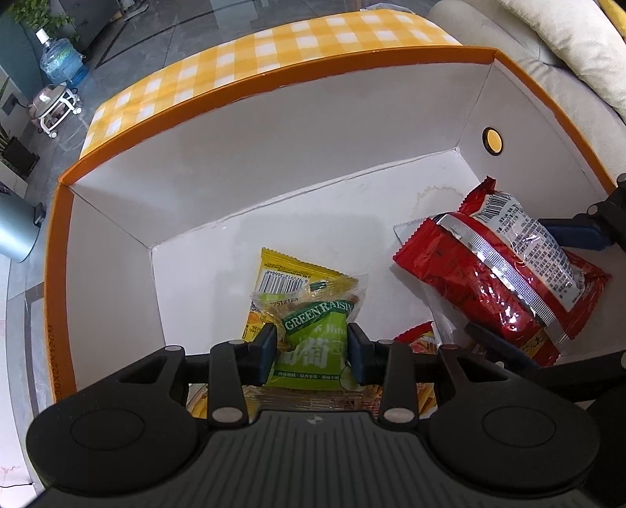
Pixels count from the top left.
Relative to the camera, the point at <547, 222> sits at a depth of 5 inches.
Of the point at <427, 301> and the point at <88, 121>, the camera is farther from the point at <88, 121>.
Seen from the camera, the point at <195, 33> lies further off than the point at <120, 138> by about 41 inches.
The depth of the point at <496, 102> is 6 inches.
The point at <547, 222> lies at a distance from the point at <88, 121> of about 64 inches.
